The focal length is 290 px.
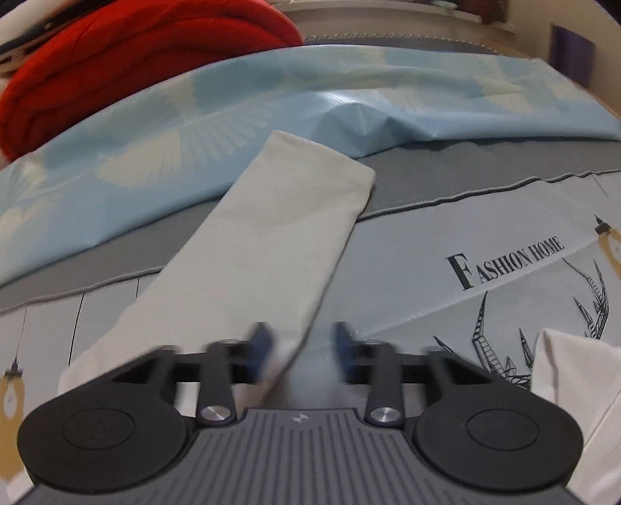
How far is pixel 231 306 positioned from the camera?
157 millimetres

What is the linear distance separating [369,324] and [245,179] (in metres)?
0.140

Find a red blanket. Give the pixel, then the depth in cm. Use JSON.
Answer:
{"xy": [116, 51], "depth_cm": 24.0}

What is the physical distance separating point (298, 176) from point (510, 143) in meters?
0.239

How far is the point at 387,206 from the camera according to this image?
0.191m

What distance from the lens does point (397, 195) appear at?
0.197 m

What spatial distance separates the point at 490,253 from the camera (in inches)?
6.20

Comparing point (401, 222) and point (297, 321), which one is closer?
point (297, 321)

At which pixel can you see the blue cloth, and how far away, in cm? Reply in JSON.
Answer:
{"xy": [388, 97], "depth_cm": 23.3}

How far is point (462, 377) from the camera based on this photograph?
76 millimetres

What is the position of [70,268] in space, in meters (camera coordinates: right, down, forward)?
(-0.205, 0.004, 0.194)

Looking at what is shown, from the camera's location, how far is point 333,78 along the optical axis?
0.935 ft

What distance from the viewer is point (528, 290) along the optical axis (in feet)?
0.449

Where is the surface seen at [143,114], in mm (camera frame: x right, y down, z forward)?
(-197, -183, 282)

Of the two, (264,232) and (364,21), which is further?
(364,21)

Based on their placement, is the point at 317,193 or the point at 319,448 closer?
the point at 319,448

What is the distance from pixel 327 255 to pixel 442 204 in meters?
0.095

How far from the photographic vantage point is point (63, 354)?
142 millimetres

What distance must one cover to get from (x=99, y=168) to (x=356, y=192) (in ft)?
0.865
